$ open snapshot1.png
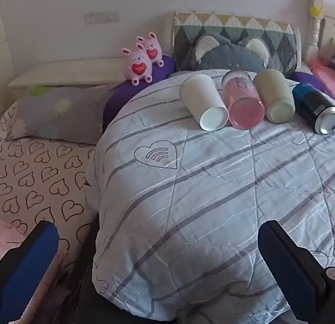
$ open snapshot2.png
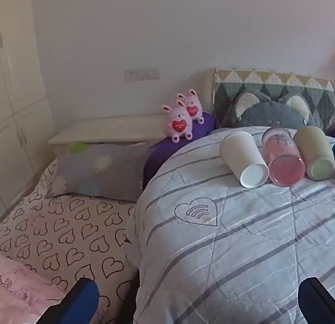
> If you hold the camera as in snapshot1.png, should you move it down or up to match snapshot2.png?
Up
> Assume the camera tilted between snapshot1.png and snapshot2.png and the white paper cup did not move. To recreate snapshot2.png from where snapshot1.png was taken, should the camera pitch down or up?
Up
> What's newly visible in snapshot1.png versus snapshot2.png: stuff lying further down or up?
Down
